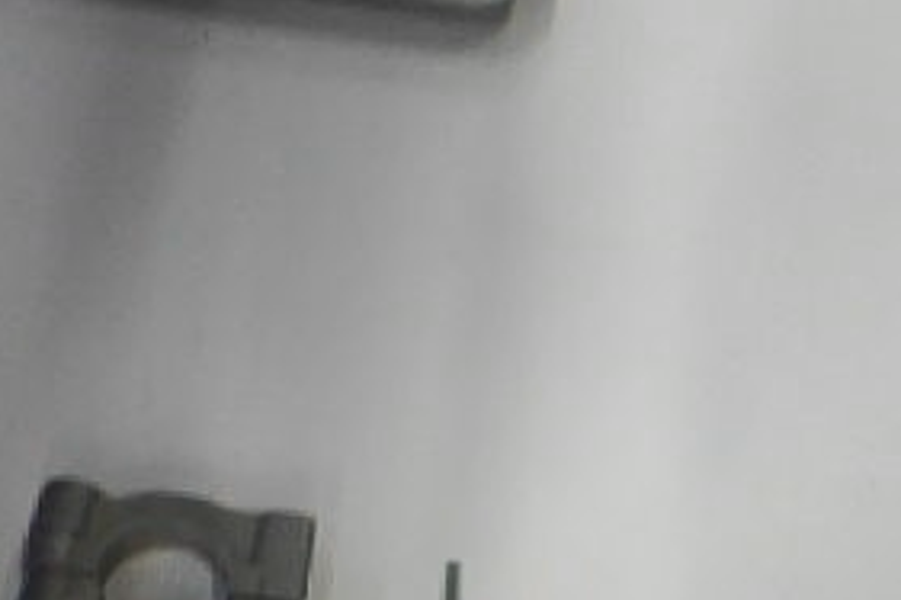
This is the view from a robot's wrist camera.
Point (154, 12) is 0 millimeters above the tabletop.
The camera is 287 millimeters above the tabletop.
